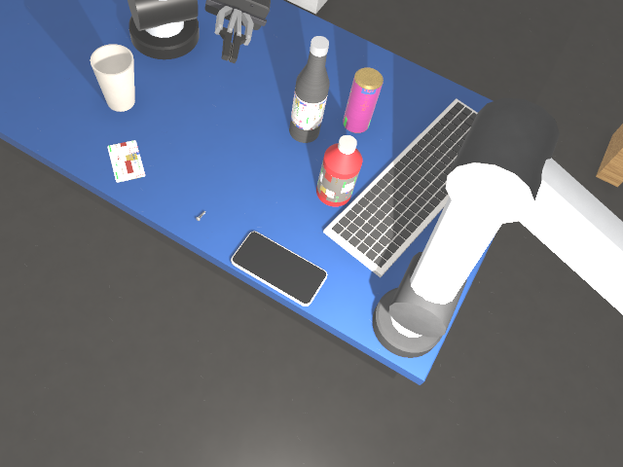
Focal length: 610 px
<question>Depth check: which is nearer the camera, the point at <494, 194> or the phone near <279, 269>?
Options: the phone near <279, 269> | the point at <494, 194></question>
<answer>the point at <494, 194></answer>
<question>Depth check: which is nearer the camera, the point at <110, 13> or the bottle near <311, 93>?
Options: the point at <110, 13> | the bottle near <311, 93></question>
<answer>the bottle near <311, 93></answer>
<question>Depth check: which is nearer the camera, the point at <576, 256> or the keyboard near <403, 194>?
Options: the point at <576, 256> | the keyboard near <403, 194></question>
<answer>the point at <576, 256></answer>
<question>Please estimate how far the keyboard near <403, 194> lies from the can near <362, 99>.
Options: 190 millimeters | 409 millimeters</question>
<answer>190 millimeters</answer>
